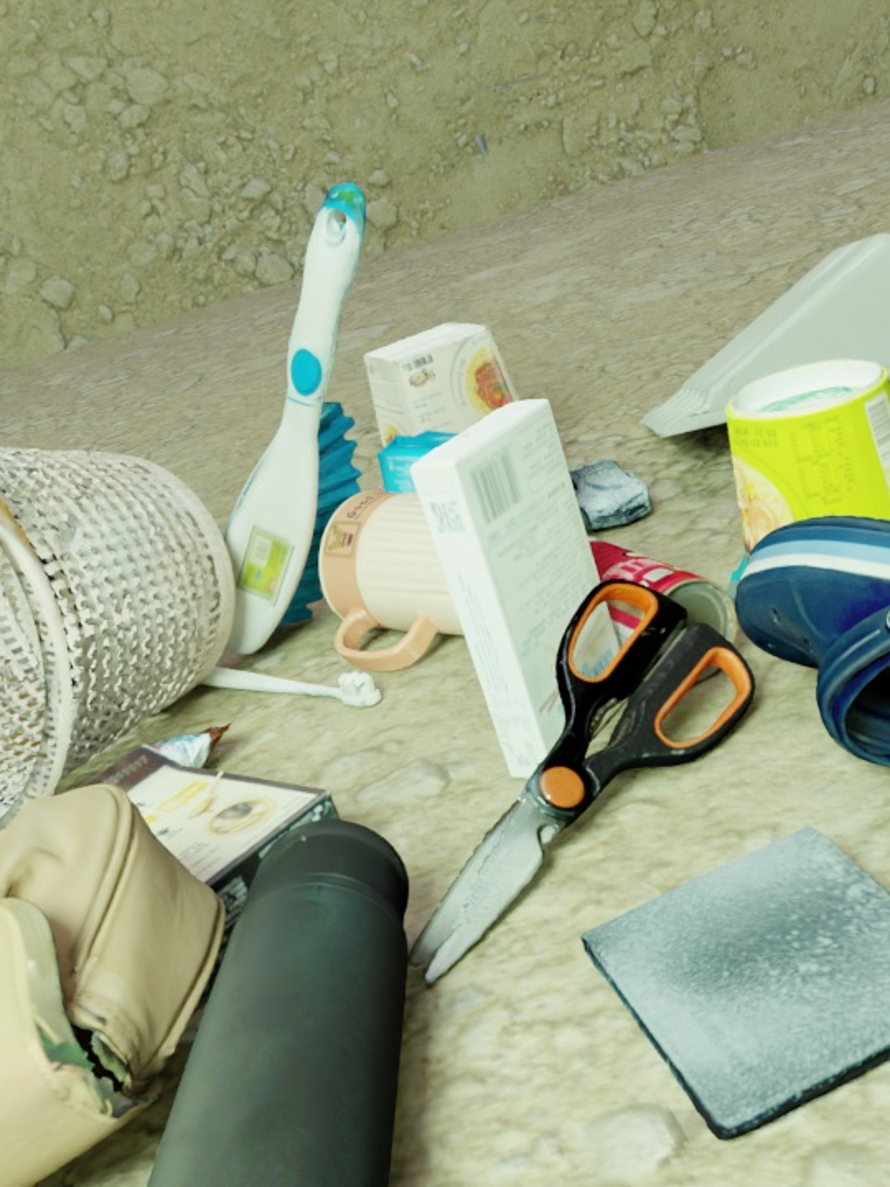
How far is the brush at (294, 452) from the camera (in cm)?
86.5
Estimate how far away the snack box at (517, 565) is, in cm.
69.5
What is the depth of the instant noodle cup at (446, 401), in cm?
110.5
